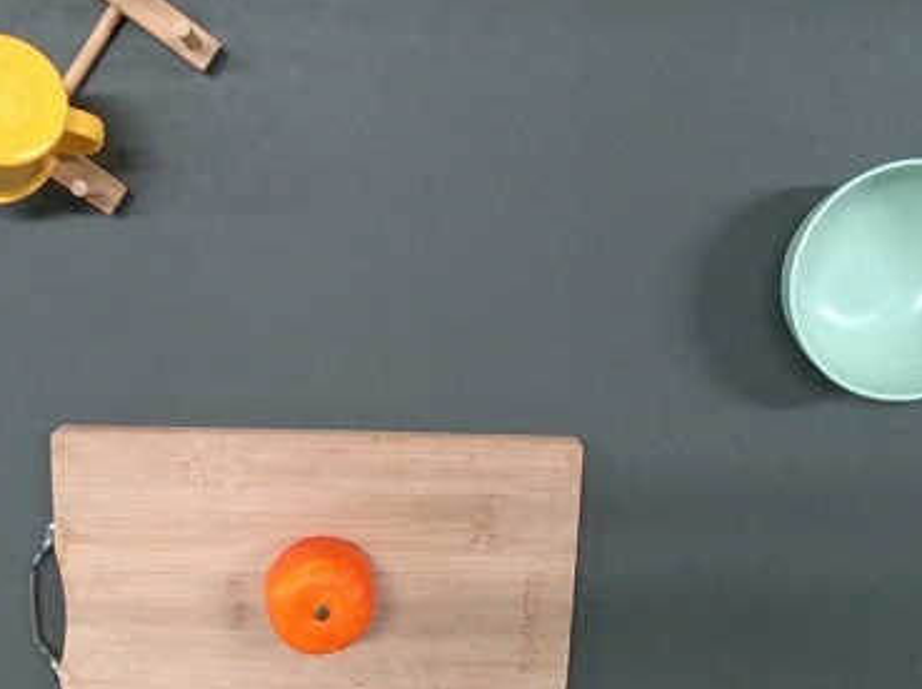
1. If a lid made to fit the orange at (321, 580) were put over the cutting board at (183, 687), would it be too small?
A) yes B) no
A) yes
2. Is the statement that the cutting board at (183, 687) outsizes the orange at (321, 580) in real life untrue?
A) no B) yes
A) no
